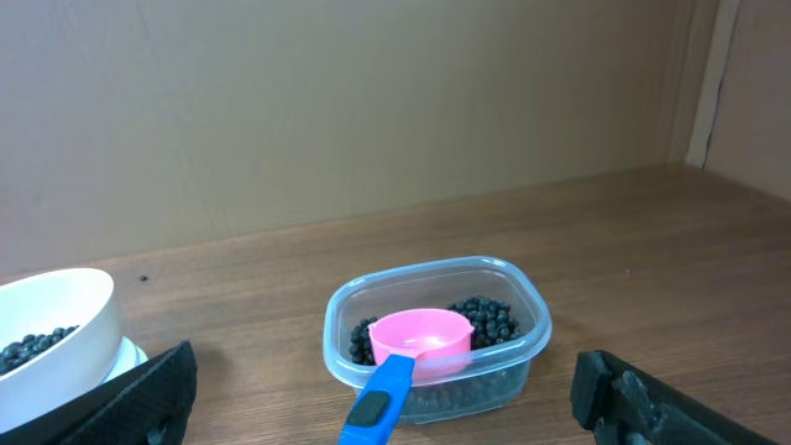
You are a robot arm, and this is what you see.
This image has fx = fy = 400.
| forward distance from the jaw tips along the gripper's axis to the pink scoop | 172 millimeters |
| gripper lateral delta to the pink scoop | 22 millimeters to the right |
| TCP to the round white bowl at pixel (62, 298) along tool axis | 242 millimeters |
| the round white bowl left-right relation to gripper | left |
